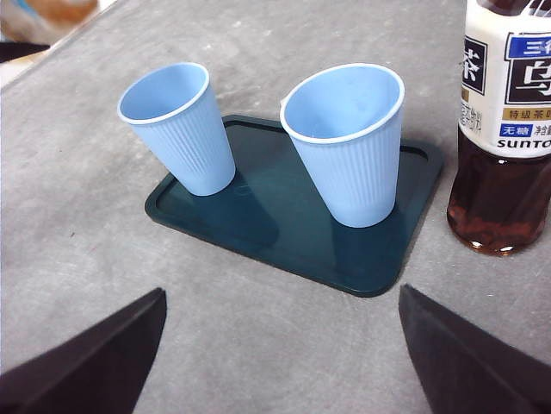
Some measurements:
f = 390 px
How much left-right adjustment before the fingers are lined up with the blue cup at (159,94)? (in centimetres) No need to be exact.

Left: 12 centimetres.

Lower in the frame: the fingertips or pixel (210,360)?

Pixel (210,360).

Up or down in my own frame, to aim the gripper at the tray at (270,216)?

Down.

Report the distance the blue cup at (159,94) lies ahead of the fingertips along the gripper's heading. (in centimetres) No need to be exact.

Approximately 28 centimetres.

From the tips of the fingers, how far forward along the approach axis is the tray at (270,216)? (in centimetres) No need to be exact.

Approximately 23 centimetres.

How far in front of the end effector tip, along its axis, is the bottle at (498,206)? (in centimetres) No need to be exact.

Approximately 13 centimetres.

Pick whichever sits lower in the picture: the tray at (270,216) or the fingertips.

The fingertips.

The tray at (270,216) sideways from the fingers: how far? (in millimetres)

Left: 11 millimetres.

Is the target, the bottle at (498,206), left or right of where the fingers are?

Right.

